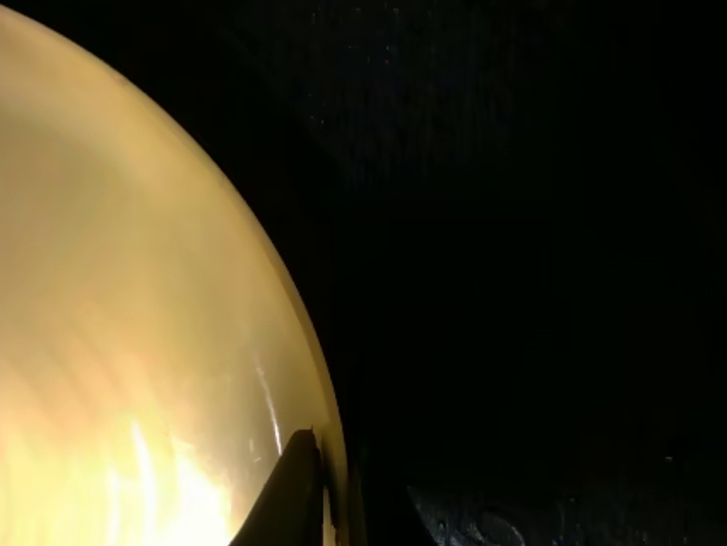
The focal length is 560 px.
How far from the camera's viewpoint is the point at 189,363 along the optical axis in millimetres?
98

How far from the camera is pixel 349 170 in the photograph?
0.099 m

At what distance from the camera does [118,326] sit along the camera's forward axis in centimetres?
9.9

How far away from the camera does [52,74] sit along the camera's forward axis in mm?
93

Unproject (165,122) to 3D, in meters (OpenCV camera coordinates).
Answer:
(-0.034, -0.026, 0.093)

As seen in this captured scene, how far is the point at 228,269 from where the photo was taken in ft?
0.314

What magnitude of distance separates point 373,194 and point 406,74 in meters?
0.021

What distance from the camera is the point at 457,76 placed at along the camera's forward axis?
0.317ft

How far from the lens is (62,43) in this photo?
0.093 meters

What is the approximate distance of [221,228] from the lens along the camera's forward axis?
9.5cm

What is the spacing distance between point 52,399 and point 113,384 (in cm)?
1.3

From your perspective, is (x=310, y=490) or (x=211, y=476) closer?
(x=310, y=490)

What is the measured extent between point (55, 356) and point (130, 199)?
3.4 cm

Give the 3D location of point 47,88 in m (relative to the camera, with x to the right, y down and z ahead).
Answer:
(-0.056, -0.033, 0.094)

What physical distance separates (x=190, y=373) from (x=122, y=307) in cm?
1.8

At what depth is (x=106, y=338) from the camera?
0.099 metres

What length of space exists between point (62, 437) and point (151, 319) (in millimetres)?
31

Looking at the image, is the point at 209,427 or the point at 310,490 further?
the point at 209,427

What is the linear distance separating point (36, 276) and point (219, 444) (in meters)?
0.046

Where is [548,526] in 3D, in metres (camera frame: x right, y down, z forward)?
(0.033, 0.046, 0.101)

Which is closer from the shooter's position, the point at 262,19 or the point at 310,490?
the point at 310,490
